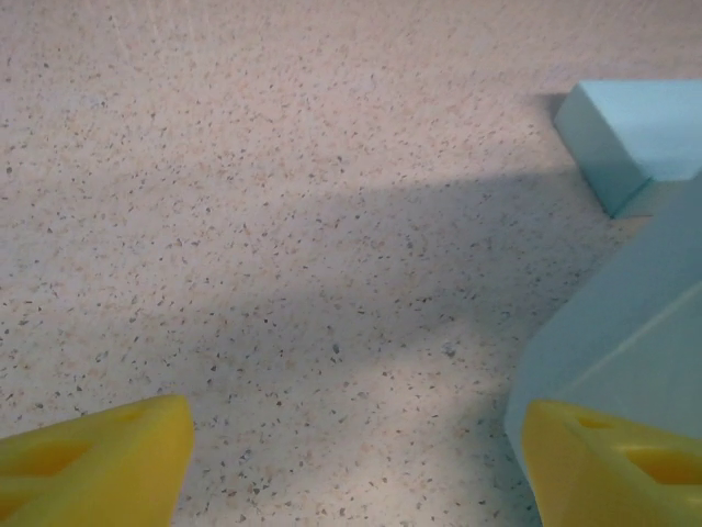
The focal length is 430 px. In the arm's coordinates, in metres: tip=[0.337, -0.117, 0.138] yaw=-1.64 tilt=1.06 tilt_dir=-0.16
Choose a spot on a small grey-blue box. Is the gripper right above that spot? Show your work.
Small grey-blue box: at (630, 132)
Going straight down, the gripper lands at: (316, 484)
Gap right in the image ≈ 0.208 m
Gap up in the image ≈ 0.223 m
Image right, in the arm's axes = (cos(yaw), sin(yaw)) = (cos(-1.64), sin(-1.64)) = (-0.069, -0.998)
Image up, in the arm's axes = (-sin(yaw), cos(yaw)) = (0.998, -0.069)
Move = gap right × image right + gap up × image up = 0.208 × (-0.069, -0.998) + 0.223 × (0.998, -0.069) = (0.208, -0.223) m
Target = tip + move = (0.337, -0.117) + (0.208, -0.223) = (0.545, -0.340) m
Length of the move = √(0.208² + (-0.223)²) = 0.305 m
Lined up (within 0.02 m)? 0.305 ≥ 0.02, so no
